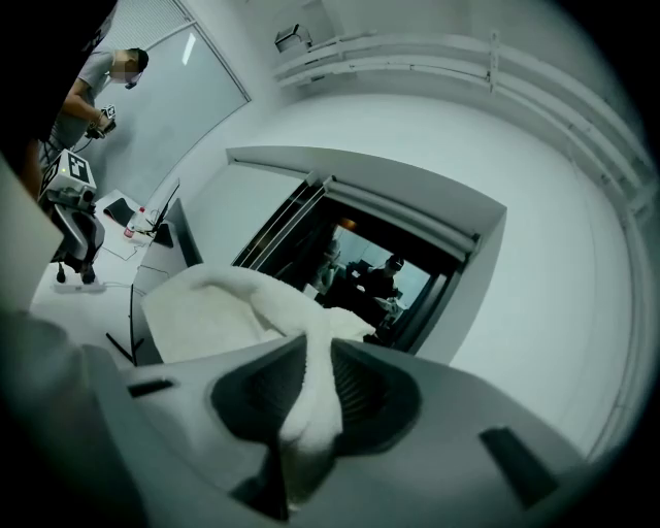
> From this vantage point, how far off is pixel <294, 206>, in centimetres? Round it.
Around 83 centimetres.
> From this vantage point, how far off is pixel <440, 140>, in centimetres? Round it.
Around 43 centimetres.
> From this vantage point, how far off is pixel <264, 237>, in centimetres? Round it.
Around 79 centimetres.
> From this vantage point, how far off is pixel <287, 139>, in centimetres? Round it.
Around 78 centimetres.
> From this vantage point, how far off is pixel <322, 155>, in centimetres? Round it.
Around 64 centimetres.
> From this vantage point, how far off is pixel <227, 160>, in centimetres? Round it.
Around 137 centimetres.
